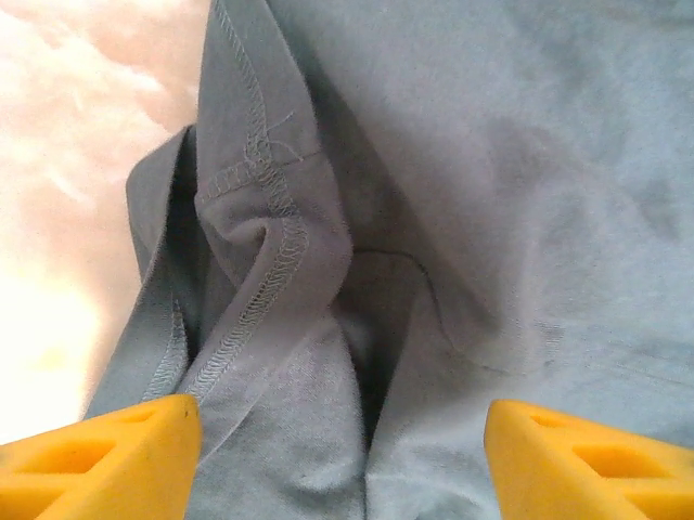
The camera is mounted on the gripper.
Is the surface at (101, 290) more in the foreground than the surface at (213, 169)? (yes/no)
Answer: No.
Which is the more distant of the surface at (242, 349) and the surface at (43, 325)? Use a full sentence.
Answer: Comparing how far the surface at (242, 349) and the surface at (43, 325) are from the camera, the farther is the surface at (43, 325).
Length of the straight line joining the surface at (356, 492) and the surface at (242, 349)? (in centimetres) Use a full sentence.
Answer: The distance from the surface at (356, 492) to the surface at (242, 349) is 6.8 cm.
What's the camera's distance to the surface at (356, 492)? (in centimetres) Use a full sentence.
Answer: Along the camera's viewing axis, the surface at (356, 492) is 14.4 cm out.
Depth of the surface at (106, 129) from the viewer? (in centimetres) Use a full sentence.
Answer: In this image, the depth of the surface at (106, 129) is roughly 14.9 cm.
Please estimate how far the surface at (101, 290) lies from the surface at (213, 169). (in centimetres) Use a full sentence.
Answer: The Euclidean distance from the surface at (101, 290) to the surface at (213, 169) measures 6.8 cm.
